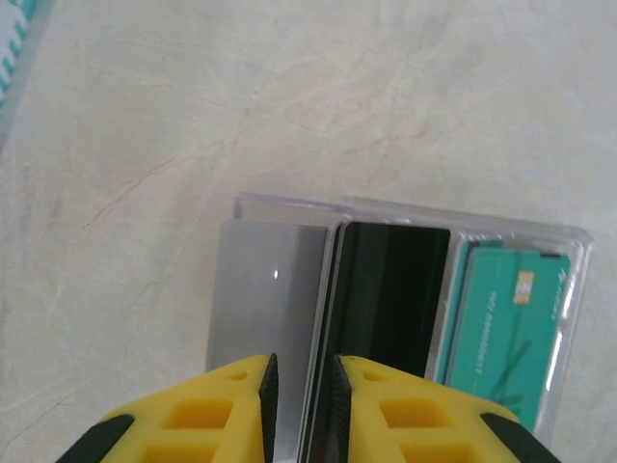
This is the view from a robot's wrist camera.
- Please say distance from gripper finger tip until the teal credit card at (513, 288).
- The teal credit card at (513, 288) is 7.6cm away.
